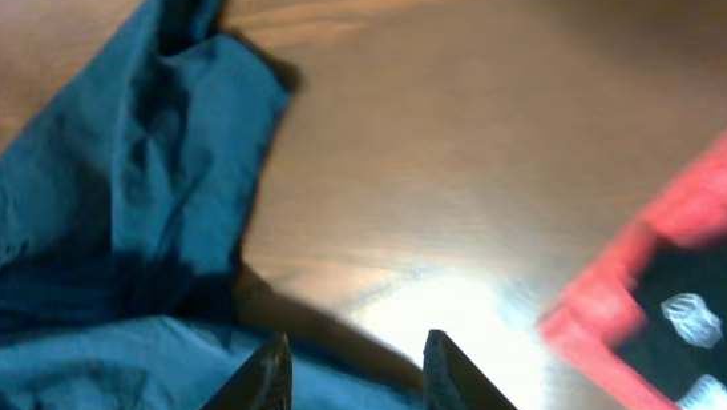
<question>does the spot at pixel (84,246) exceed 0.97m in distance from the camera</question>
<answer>No</answer>
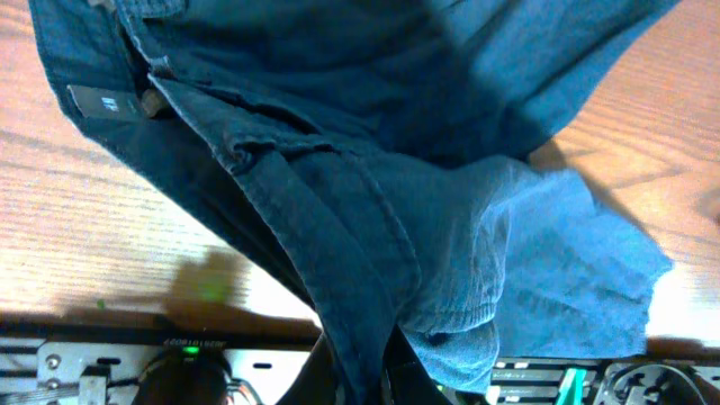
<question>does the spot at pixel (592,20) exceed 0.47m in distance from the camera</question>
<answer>No</answer>
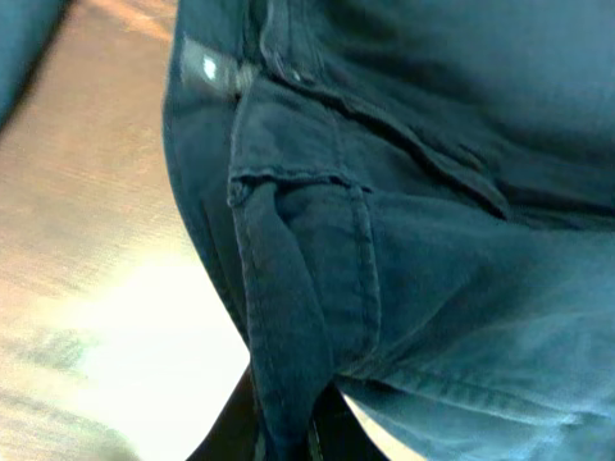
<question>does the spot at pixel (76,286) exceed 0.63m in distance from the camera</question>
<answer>No</answer>
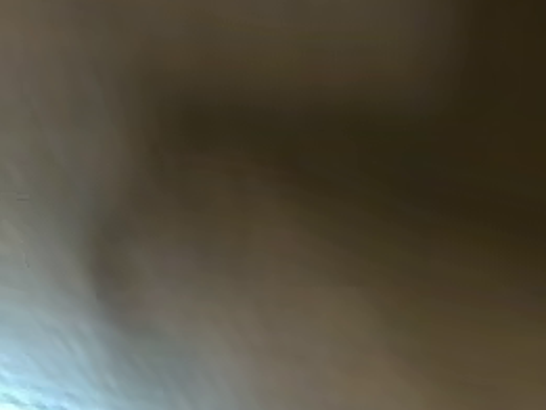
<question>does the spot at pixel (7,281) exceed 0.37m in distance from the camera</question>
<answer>No</answer>
